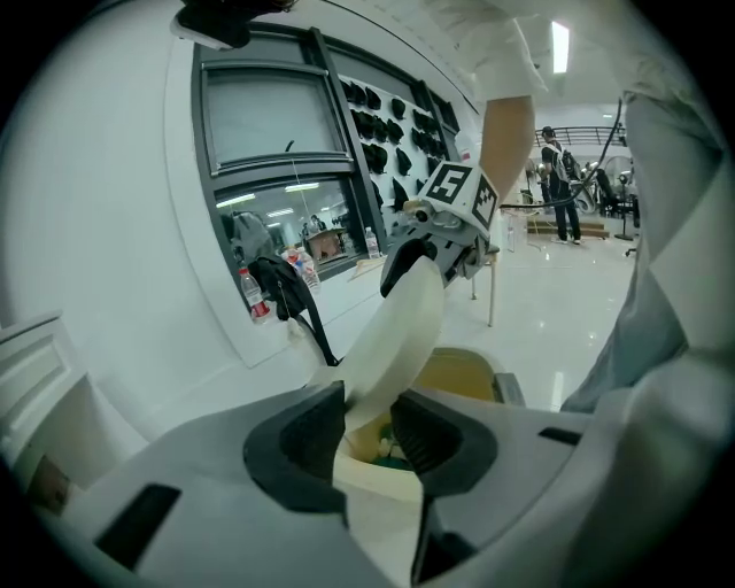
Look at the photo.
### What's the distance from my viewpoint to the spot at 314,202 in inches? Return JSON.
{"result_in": 41}

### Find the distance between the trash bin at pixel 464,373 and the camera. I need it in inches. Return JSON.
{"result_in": 10}

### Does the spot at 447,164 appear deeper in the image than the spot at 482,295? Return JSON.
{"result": false}

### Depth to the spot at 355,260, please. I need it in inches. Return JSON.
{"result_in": 46}

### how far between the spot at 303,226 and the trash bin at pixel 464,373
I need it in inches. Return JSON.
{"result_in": 44}

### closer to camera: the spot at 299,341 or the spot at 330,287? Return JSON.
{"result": "spot at 299,341"}

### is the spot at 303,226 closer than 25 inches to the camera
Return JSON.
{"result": false}

